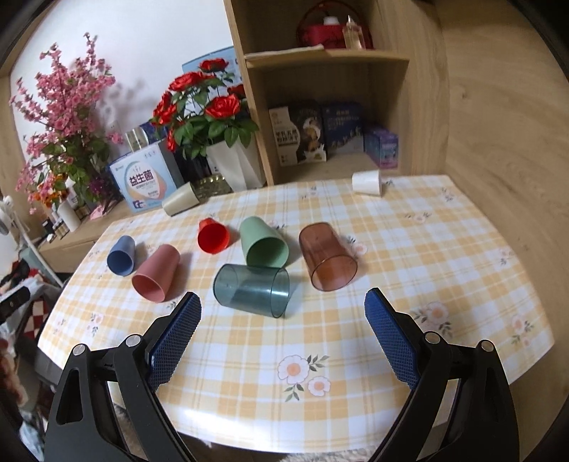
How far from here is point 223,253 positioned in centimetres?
42.3

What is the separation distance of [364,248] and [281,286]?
0.542 ft

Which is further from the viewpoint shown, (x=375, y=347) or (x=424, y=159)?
(x=424, y=159)

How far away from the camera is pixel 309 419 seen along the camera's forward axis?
0.178 m

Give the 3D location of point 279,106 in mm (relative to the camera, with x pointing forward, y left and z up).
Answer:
(660, 5, 442)

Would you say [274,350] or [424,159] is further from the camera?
[424,159]

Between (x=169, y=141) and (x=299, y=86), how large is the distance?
0.515 metres

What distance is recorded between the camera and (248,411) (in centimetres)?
19.3

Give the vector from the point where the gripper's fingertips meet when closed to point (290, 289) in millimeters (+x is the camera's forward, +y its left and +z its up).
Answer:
(199, -14, -45)

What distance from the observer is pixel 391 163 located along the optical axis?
24.47 inches

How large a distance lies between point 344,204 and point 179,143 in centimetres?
41.2

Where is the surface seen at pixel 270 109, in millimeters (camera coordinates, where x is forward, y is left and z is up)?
(639, 33, 416)

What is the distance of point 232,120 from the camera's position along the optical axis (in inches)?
18.64

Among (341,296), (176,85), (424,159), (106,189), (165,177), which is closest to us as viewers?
(341,296)

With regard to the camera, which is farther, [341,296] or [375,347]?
[341,296]

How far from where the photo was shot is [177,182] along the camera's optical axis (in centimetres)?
72.0

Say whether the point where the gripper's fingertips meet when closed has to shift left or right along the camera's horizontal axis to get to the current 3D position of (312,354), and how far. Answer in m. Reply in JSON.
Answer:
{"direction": "right", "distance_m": 0.037}

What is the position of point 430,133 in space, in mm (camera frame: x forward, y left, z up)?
(454, -411, 282)

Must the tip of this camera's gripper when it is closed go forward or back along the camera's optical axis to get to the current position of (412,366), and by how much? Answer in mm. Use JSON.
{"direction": "back", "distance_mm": 71}

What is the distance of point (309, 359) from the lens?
0.237 m

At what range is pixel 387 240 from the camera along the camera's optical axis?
36.7 centimetres

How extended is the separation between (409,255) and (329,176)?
39.2cm

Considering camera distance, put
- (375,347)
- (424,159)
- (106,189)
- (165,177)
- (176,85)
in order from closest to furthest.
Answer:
(375,347), (176,85), (424,159), (165,177), (106,189)

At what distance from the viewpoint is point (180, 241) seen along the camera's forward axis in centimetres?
48.7

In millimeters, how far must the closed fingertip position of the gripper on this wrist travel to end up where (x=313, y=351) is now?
163

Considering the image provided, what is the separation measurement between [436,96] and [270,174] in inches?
20.57

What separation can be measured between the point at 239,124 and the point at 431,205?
0.492 metres
